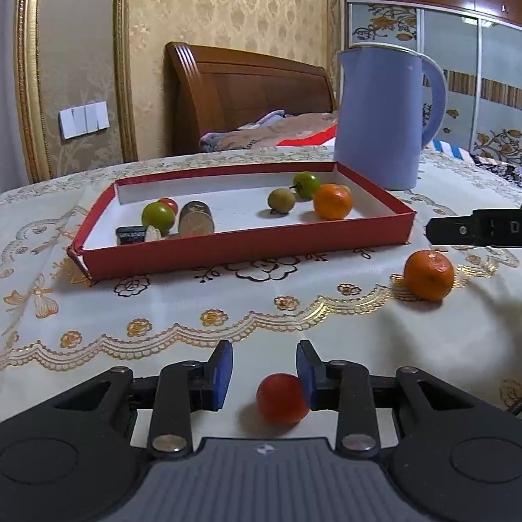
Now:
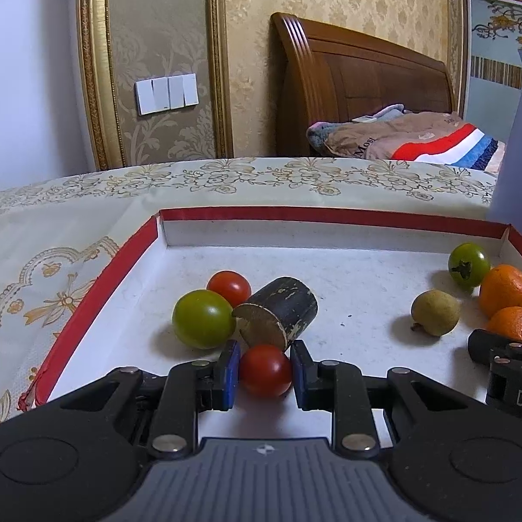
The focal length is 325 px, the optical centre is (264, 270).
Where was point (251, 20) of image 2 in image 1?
[149, 50]
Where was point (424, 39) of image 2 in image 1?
[303, 48]
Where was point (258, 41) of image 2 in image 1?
[155, 69]
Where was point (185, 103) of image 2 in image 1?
[98, 127]
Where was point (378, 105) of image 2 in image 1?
[261, 114]
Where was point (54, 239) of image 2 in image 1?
[33, 218]
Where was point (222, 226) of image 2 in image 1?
[154, 185]
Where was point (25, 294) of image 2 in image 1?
[26, 243]
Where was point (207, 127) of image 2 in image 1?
[116, 146]
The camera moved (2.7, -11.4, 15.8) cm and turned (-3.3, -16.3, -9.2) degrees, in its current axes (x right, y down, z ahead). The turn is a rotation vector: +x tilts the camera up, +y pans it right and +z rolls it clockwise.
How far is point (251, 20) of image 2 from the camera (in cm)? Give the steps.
In image 1: (149, 50)
Lens distortion: too large to triangulate
Depth by eye ≈ 82.2 cm
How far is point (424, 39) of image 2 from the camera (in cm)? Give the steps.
In image 1: (303, 48)
Lens distortion: too large to triangulate
Depth by eye ≈ 158.8 cm
